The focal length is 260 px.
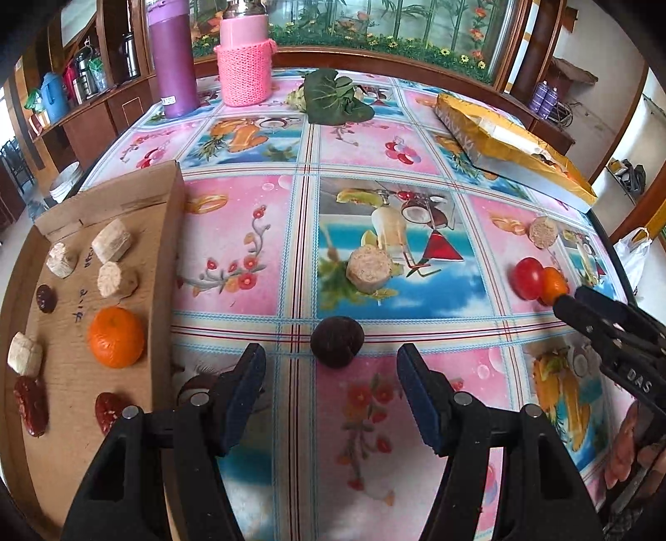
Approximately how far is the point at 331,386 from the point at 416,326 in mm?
62

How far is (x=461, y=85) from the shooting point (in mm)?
869

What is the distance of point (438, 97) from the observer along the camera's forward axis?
311 mm

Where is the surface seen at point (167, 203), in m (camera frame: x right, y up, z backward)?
(-0.104, 0.049, -0.134)

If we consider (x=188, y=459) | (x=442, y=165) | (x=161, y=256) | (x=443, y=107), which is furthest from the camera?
(x=443, y=107)

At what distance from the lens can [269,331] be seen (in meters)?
0.138

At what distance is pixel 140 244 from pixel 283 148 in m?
0.165

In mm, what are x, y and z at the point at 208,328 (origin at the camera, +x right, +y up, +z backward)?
(-72, -28, -135)

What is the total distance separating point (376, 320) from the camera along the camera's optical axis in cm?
14.7

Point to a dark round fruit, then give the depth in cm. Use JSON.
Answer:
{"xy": [337, 341], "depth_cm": 12.0}

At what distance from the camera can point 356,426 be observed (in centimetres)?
11.5

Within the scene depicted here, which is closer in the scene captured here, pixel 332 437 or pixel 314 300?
pixel 332 437

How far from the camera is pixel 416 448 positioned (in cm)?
10.9

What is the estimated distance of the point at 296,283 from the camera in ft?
0.510

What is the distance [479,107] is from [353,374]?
48.1 cm

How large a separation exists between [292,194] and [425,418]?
180mm

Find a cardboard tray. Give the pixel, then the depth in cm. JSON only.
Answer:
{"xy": [165, 233], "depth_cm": 12.8}

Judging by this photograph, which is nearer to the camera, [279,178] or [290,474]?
[290,474]

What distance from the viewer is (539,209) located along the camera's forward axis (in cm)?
23.9
